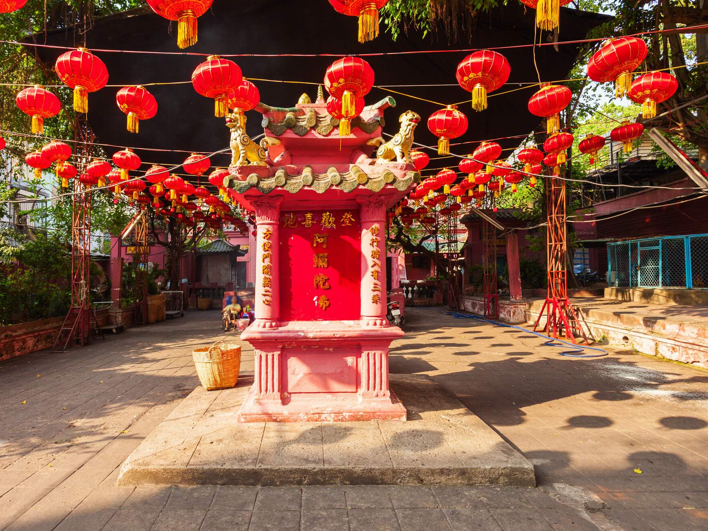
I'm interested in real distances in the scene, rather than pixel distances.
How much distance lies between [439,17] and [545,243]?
12703mm

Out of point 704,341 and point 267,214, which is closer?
point 267,214

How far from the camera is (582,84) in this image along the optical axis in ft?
52.0

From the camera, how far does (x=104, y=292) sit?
18.0m

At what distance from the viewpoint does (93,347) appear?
40.0ft

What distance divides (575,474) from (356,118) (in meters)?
5.01

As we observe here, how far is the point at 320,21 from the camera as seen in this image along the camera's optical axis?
31.2ft

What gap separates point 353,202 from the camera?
18.4 feet

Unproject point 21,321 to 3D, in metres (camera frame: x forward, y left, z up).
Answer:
(11.59, 9.87, -1.66)

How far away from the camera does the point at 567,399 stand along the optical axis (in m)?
6.92

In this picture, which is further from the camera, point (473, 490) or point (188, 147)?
point (188, 147)

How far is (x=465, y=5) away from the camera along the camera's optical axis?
915 cm

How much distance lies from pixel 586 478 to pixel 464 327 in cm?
1192

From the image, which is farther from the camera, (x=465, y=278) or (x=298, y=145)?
(x=465, y=278)

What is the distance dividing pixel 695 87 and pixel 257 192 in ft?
39.4

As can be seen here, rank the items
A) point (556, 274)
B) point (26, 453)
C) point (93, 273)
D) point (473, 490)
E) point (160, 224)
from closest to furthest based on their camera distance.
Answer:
point (473, 490) → point (26, 453) → point (556, 274) → point (93, 273) → point (160, 224)

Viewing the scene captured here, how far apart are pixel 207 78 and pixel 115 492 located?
506cm

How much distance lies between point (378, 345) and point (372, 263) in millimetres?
1092

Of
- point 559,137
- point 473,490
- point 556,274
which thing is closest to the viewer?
point 473,490

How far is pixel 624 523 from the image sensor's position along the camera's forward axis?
344cm

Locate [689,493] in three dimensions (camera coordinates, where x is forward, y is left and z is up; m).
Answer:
(3.95, -3.21, -2.19)

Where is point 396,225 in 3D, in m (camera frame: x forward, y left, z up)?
(25.32, -2.64, 2.51)

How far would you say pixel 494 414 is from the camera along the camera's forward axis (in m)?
6.17
